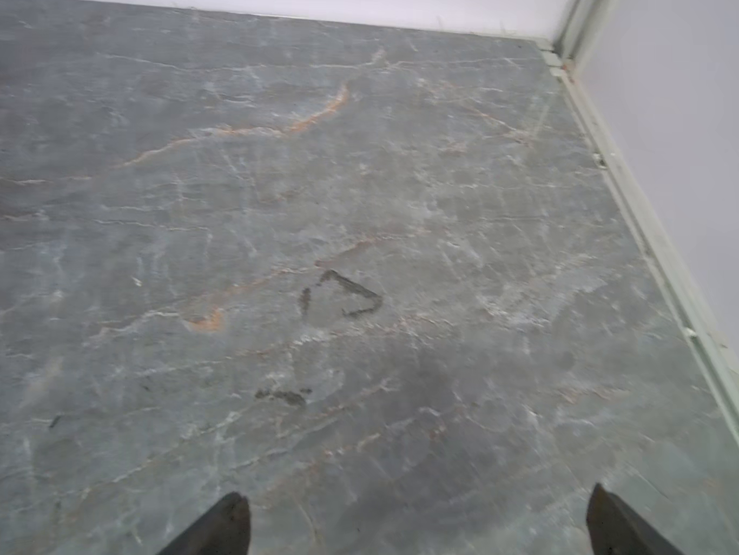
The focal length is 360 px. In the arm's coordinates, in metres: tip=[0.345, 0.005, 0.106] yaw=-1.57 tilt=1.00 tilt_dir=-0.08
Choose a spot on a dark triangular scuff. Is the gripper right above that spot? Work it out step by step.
Dark triangular scuff: pixel (344, 294)
Going straight down, the gripper lands at: (389, 522)
Error right in the image ≈ -0.032 m
Error up in the image ≈ 0.116 m
Image right, in the arm's axes = (cos(yaw), sin(yaw)) = (cos(-1.57), sin(-1.57)) = (0.001, -1.000)
Image up, in the arm's axes = (-sin(yaw), cos(yaw)) = (1.000, 0.001)
Move = error right × image right + error up × image up = -0.032 × (0.001, -1.000) + 0.116 × (1.000, 0.001) = (0.116, 0.032) m
New position = tip + move = (0.345, 0.005) + (0.116, 0.032) = (0.461, 0.037) m
Distance to move = √(0.116² + 0.032²) = 0.120 m
Lined up (within 0.02 m)? 0.120 ≥ 0.02, so no
